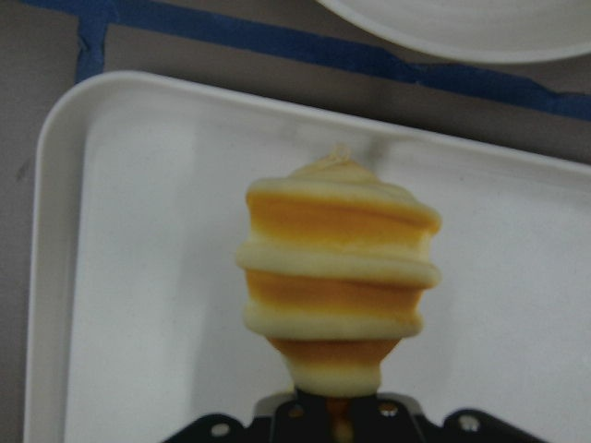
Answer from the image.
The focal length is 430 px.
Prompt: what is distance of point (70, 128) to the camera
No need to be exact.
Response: 15 centimetres

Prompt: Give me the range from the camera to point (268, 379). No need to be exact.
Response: 18 centimetres

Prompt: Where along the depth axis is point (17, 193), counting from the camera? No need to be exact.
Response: 17 centimetres

